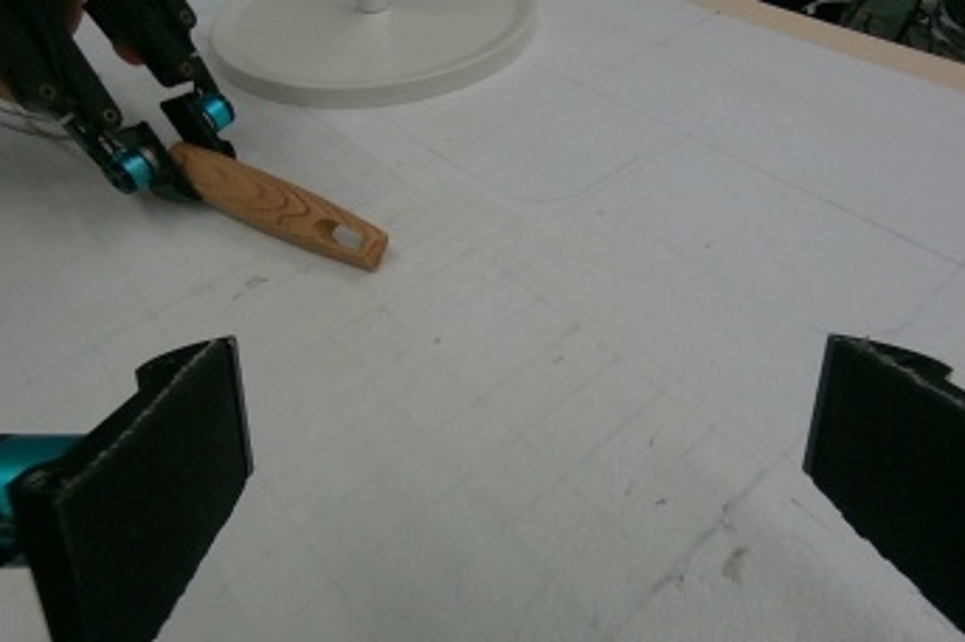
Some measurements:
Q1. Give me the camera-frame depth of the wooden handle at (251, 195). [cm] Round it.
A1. Estimated at 26 cm.

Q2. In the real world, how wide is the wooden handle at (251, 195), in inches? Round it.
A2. Probably around 1 in.

